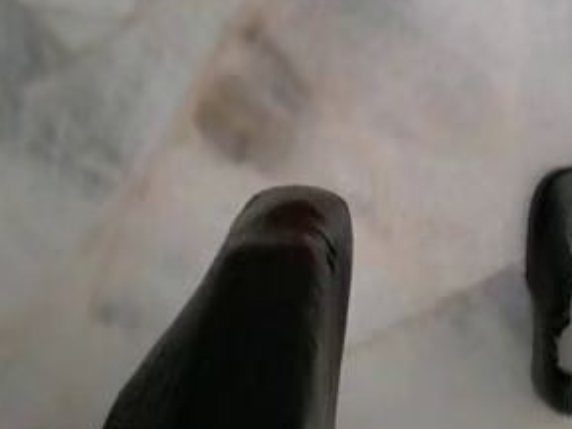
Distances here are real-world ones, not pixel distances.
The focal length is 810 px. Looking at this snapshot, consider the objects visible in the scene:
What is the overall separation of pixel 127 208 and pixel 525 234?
0.32m

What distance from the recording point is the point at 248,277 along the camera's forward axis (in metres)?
0.07

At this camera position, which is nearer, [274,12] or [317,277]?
[317,277]

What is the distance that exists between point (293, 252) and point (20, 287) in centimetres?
64.9

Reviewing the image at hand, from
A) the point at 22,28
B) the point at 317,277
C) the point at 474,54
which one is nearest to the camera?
the point at 317,277

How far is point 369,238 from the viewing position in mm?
628

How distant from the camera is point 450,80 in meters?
0.60

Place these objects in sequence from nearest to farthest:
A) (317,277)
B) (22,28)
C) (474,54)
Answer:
(317,277) → (474,54) → (22,28)

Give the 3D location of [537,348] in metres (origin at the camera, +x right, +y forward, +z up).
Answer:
(0.194, 0.600, -0.104)

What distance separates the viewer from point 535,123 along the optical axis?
59.4cm

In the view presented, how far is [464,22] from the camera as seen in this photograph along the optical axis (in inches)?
23.54

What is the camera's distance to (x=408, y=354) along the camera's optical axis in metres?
0.63

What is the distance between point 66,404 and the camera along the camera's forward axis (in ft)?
2.27

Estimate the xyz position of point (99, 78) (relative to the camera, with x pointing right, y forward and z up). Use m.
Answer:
(-0.146, 0.658, 0.110)

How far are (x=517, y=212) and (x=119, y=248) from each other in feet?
1.05

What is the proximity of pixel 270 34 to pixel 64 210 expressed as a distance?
21.9 cm

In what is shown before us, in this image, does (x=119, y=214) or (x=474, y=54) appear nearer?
(x=474, y=54)

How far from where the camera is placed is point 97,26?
653 millimetres

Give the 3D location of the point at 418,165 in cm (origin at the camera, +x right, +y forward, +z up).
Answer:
(10.4, 61.5, 3.9)

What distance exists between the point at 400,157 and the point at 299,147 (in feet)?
0.26

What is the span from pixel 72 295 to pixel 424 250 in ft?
0.94

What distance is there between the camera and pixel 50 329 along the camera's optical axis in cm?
68.8
